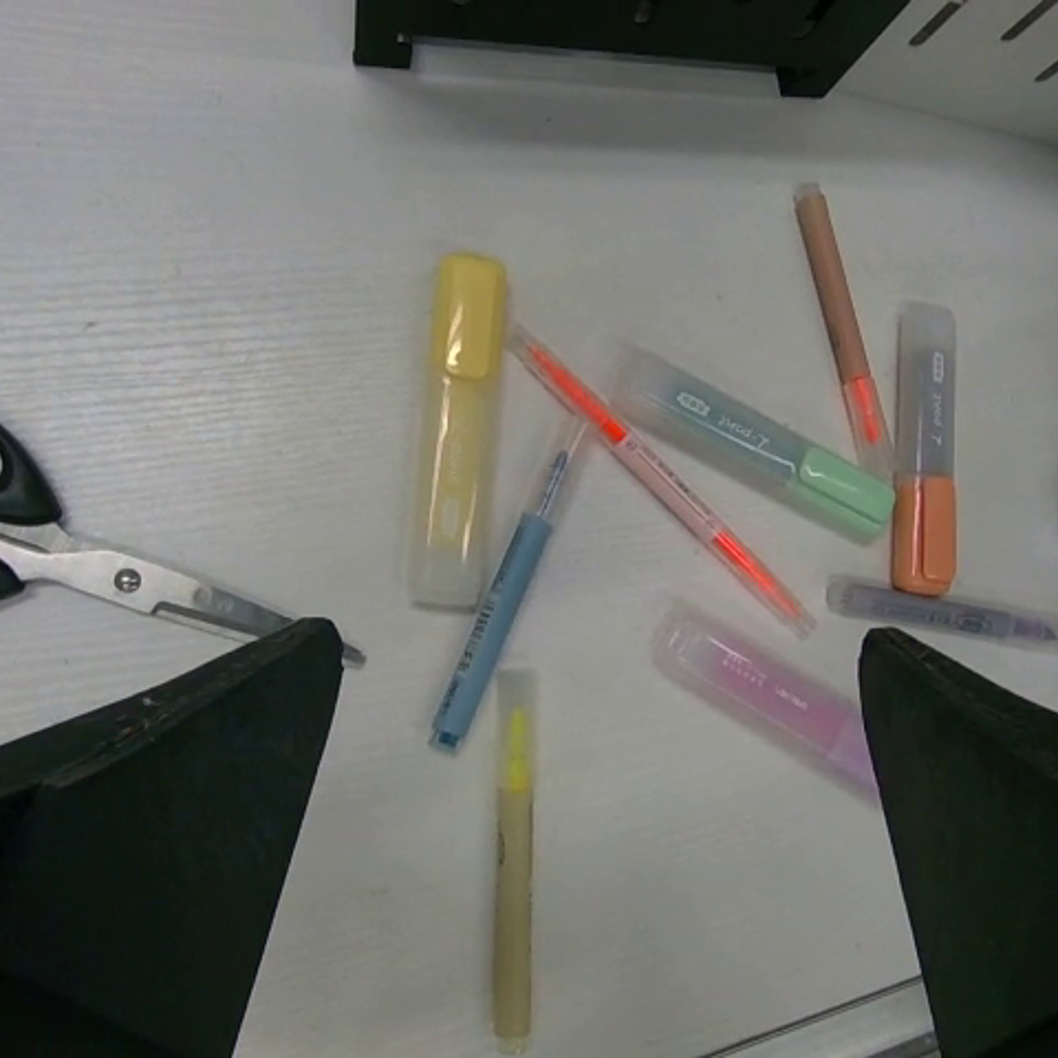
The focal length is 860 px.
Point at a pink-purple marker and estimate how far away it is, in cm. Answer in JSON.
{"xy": [710, 660], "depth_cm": 29.8}
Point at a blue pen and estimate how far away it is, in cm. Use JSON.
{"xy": [510, 585], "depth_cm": 28.2}
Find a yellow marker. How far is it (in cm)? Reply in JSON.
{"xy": [446, 541], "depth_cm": 27.5}
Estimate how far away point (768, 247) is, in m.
0.34
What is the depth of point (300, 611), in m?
0.27
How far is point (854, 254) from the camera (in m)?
0.35
